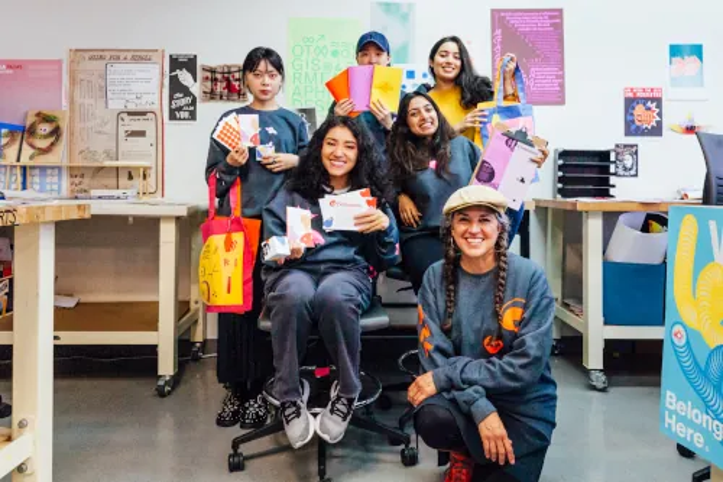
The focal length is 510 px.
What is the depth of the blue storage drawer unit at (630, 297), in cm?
222.1
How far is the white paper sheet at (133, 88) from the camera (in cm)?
272.9
